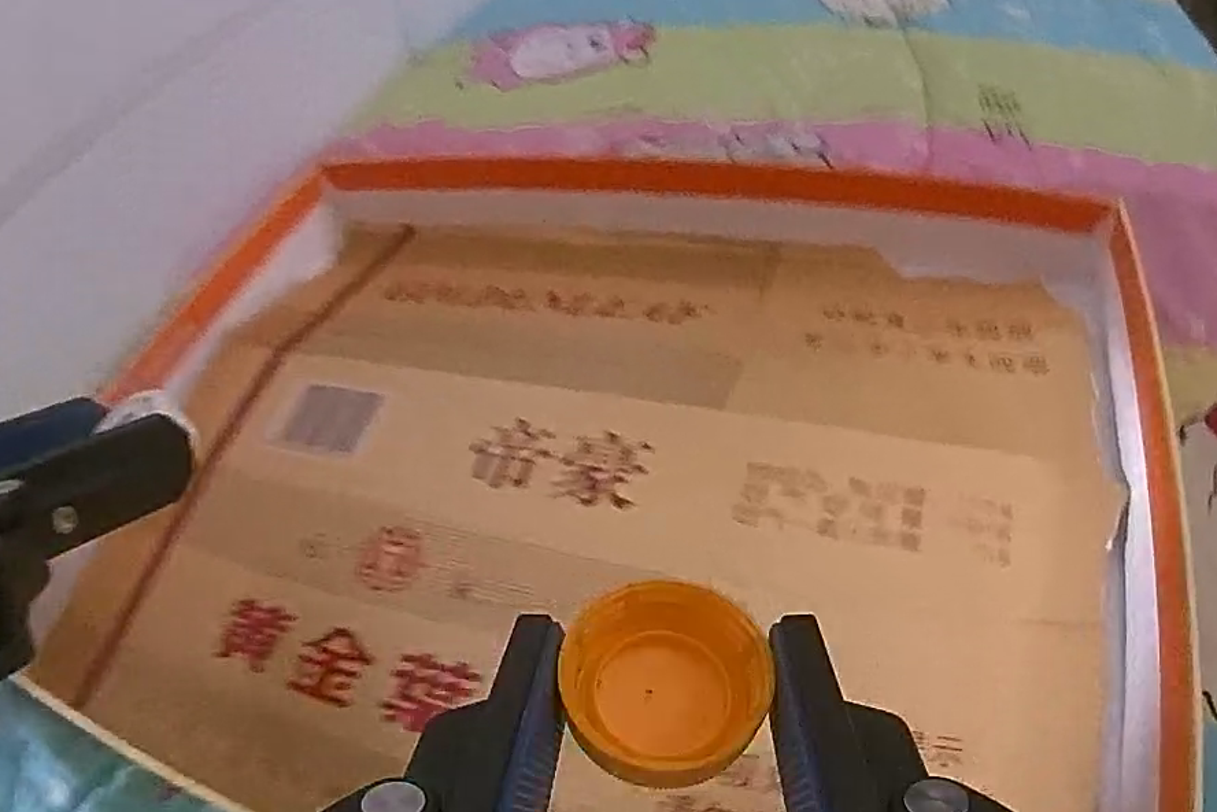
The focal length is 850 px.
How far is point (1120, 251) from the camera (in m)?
0.221
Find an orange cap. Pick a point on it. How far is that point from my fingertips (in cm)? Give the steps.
Where the fingertips would meet: at (680, 653), depth ~ 12.9 cm
Orange cap: at (661, 667), depth ~ 11.5 cm
Ahead = object depth - fingertip depth = 11.5 - 12.9 = -1.4 cm
Right of the fingertips ~ -0.3 cm
Down from the fingertips ~ -0.2 cm
Total distance = sqrt(ahead**2 + right**2 + down**2) = sqrt((-1.4)**2 + (-0.3)**2 + (-0.2)**2) = 1.4 cm
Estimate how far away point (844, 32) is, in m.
0.425
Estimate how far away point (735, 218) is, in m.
0.278
